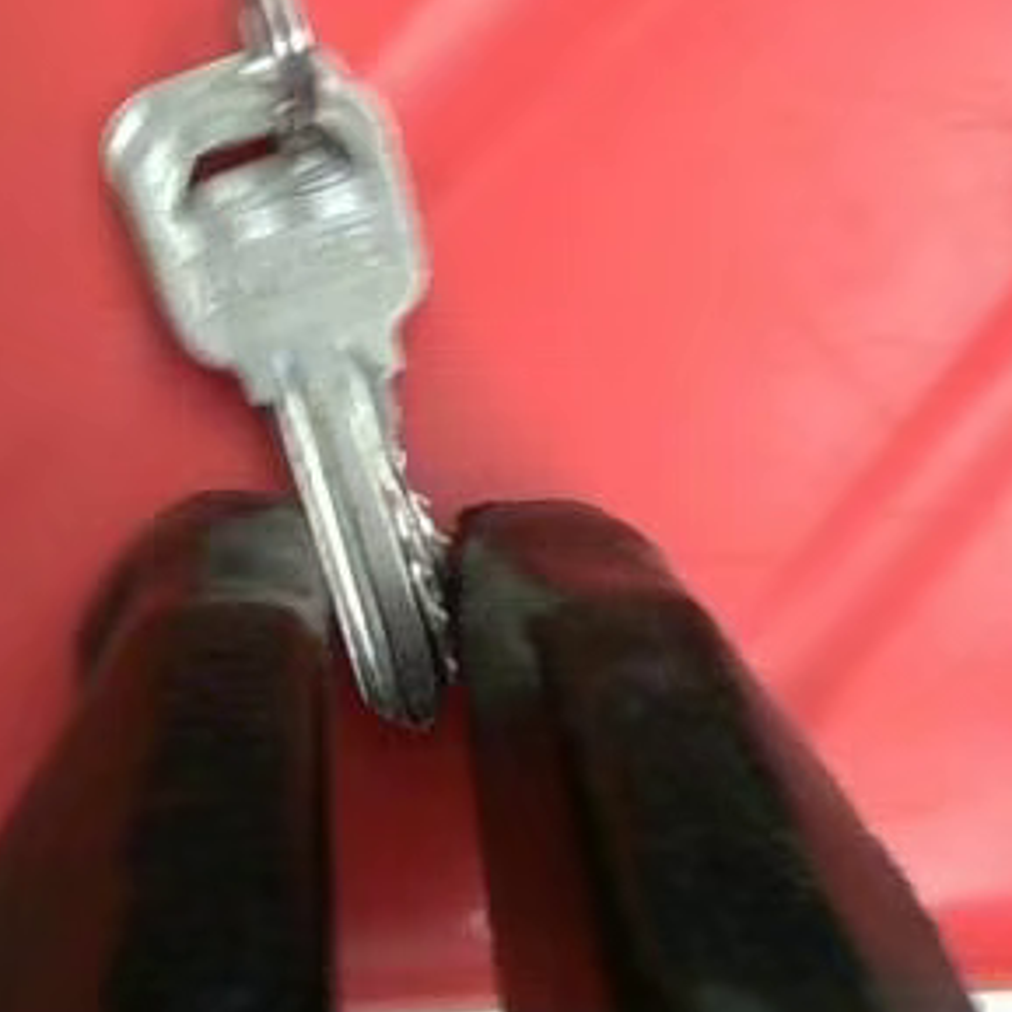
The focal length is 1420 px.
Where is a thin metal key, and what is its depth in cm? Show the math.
Location: (257, 166)
Opposite edges: (217, 366), (425, 283)
Size in pixels = √((425 − 217)² + (366 − 283)²) = 224 px
Physical size ≈ 1.6 cm
Distance = focal length × physical size ÷ size in pixels = 1420 × 1.6 ÷ 224 = 10.1 cm
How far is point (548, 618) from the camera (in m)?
0.08
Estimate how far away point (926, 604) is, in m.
0.10
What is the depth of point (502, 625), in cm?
8.2
